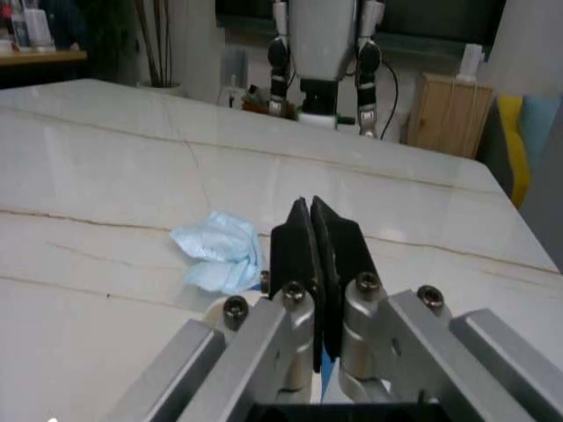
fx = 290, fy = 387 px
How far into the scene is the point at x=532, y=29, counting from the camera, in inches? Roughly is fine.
69 inches.
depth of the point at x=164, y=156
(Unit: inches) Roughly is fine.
21 inches.
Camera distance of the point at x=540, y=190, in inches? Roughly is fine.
49 inches.
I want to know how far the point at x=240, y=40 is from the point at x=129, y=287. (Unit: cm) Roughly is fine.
243 centimetres.
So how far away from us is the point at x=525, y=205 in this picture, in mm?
1319 millimetres.
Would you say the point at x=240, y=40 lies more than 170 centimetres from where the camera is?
Yes.
